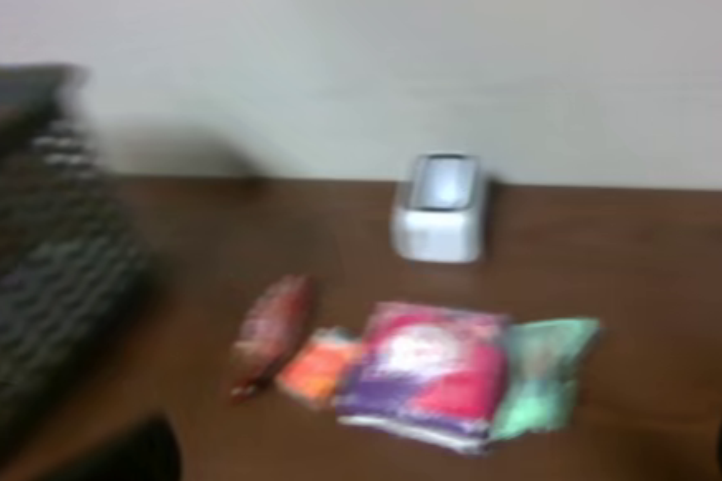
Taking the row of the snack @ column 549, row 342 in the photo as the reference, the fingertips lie below it.
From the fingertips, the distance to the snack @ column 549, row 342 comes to 41 cm.
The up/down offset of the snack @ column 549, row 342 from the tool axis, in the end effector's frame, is 20 cm down.
